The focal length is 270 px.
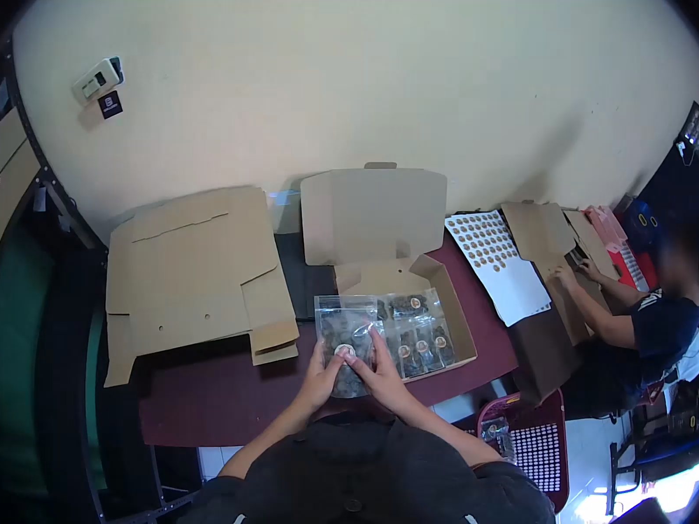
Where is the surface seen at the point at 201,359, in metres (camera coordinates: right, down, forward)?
(-0.379, 0.247, 0.578)

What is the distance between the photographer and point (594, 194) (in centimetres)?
125.5

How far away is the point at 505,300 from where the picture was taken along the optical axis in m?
0.818

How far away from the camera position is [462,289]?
2.719ft

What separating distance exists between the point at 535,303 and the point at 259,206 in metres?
1.000

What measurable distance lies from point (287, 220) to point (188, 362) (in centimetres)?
51.6

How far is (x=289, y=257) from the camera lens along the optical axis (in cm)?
79.5

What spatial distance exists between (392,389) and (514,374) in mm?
655

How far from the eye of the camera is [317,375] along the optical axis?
39.0cm

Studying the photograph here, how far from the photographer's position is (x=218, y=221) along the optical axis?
0.616m

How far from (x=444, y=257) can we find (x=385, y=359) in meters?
0.608

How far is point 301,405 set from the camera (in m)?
0.375

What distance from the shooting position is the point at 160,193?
0.601m

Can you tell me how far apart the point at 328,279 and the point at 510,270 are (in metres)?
0.697

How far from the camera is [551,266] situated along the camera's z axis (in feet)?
3.294

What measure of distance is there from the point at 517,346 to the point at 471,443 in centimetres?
55.0

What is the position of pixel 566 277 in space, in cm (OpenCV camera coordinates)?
(81.9, 5.6, 76.2)

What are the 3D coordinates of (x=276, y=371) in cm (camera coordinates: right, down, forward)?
(-18.8, 28.1, 63.2)
